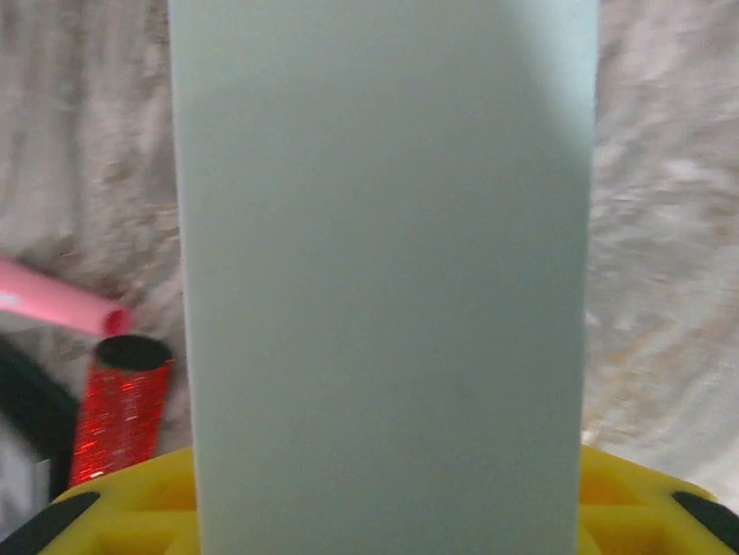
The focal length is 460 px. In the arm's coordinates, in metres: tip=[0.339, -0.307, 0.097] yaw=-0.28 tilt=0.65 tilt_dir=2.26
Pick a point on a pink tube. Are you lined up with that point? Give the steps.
Pink tube: at (29, 294)
Spot straight below the gripper: (499, 361)
Gap right in the image ≈ -0.282 m
Gap up in the image ≈ 0.007 m
Image right, in the arm's axes = (cos(yaw), sin(yaw)) = (cos(-0.28), sin(-0.28)) = (0.961, -0.276)
Image up, in the arm's axes = (-sin(yaw), cos(yaw)) = (0.276, 0.961)
Move = gap right * image right + gap up * image up = -0.282 * (0.961, -0.276) + 0.007 * (0.276, 0.961) = (-0.269, 0.085) m
Target = tip + move = (0.339, -0.307) + (-0.269, 0.085) = (0.070, -0.222) m
Length of the move = sqrt((-0.269)^2 + 0.085^2) = 0.282 m
Lined up (within 0.02 m)? 0.282 >= 0.02, so no
